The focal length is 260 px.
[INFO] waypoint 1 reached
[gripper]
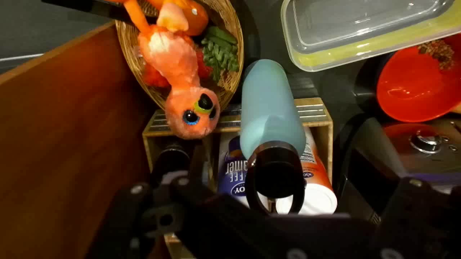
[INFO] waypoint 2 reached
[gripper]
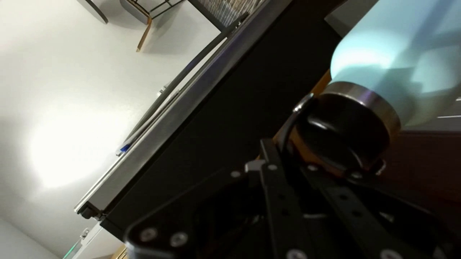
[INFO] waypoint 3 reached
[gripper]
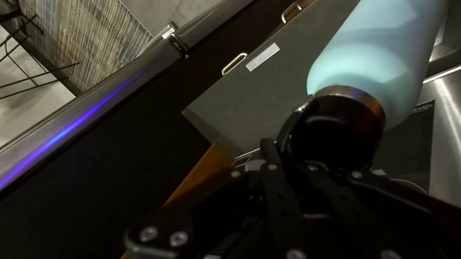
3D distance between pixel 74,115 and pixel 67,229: 22.9 centimetres
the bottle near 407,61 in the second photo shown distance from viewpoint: 14.7 centimetres
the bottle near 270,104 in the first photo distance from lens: 30.9 centimetres
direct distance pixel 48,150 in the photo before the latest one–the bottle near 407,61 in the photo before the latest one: 308.1 centimetres
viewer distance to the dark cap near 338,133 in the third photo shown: 14.5 centimetres
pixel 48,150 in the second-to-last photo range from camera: 258.0 centimetres
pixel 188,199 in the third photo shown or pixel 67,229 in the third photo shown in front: pixel 188,199 in the third photo shown
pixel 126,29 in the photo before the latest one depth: 278.4 centimetres
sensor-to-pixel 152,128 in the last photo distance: 62.6 centimetres
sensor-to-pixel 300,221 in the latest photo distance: 8.5 centimetres
